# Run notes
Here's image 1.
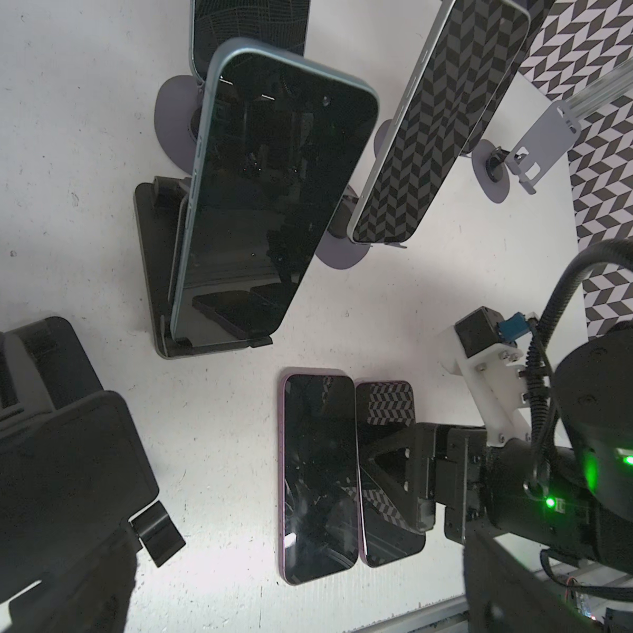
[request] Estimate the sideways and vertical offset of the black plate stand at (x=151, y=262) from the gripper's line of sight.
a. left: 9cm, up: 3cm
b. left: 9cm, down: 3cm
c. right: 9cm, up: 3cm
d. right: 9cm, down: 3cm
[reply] a.
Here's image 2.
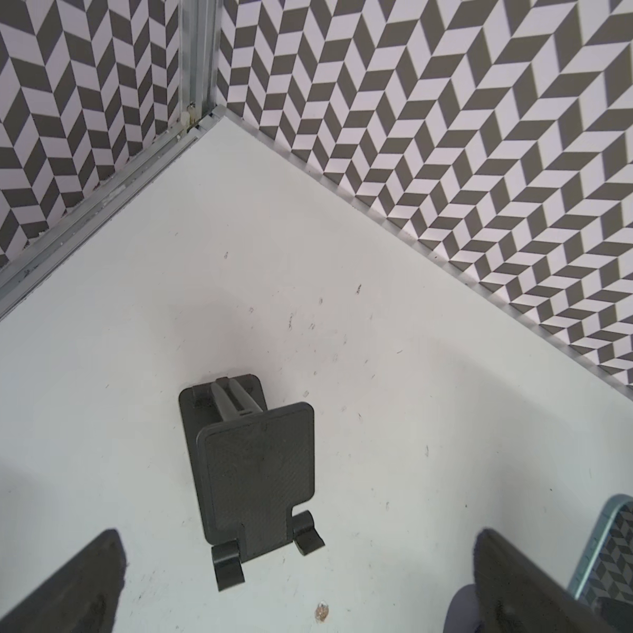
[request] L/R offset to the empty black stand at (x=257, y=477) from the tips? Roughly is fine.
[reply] Left: 2cm.
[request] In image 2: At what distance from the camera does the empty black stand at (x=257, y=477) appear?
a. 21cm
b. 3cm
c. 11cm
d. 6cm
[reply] a.
